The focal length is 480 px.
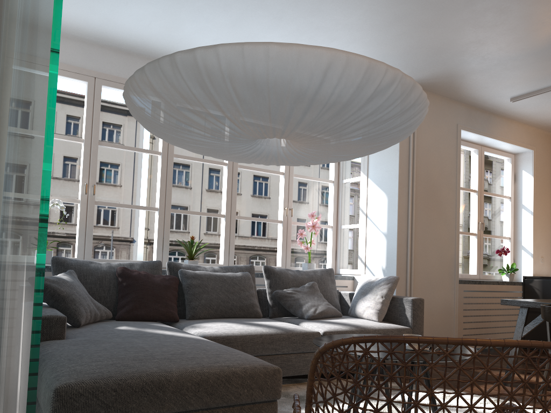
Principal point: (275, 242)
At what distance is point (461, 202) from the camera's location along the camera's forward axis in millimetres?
48724

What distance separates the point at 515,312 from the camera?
576 centimetres

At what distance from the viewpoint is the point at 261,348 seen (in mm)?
3230

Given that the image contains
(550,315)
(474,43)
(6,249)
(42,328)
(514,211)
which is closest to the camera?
(6,249)

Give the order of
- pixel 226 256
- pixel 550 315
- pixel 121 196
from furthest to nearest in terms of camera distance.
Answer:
1. pixel 121 196
2. pixel 226 256
3. pixel 550 315

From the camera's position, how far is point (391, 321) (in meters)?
4.22

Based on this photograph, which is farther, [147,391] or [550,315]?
[550,315]

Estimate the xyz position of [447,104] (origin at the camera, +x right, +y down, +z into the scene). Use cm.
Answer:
(188, -152, 522)

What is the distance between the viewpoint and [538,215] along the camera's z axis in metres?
6.09

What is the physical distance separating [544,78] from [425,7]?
6.18 ft

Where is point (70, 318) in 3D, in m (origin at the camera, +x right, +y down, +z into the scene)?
(-1.28, 0.47, 2.96)

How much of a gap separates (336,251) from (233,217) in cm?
138

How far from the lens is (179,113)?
2020 millimetres

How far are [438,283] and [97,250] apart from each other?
54880 millimetres

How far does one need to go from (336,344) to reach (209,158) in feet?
181

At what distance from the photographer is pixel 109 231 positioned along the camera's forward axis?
55.5 meters

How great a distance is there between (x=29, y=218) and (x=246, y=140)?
1.74m

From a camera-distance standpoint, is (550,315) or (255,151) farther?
(550,315)

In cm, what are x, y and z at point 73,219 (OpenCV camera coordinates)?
(-2337, -268, 5503)

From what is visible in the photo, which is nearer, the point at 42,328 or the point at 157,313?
the point at 42,328

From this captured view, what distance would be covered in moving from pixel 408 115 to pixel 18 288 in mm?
1808

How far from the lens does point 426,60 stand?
4.31 meters

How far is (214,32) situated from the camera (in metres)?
3.94
